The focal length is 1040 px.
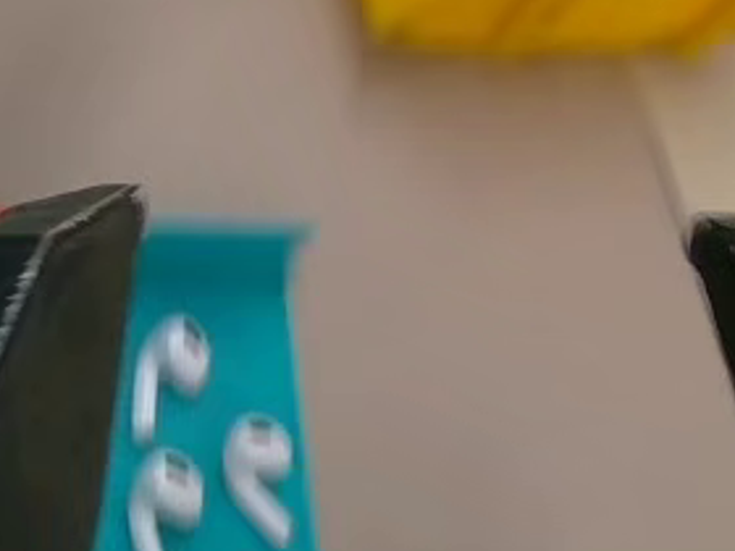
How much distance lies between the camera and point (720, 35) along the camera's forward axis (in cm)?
38.0

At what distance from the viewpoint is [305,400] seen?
0.944 feet

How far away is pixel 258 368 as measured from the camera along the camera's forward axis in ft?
0.918

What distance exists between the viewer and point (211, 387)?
273 mm

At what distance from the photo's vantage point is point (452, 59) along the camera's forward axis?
35.7cm

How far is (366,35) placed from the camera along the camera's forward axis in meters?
0.346

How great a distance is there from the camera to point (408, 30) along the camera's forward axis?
1.054ft

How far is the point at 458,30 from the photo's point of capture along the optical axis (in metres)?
0.329

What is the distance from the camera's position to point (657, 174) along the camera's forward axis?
0.374m
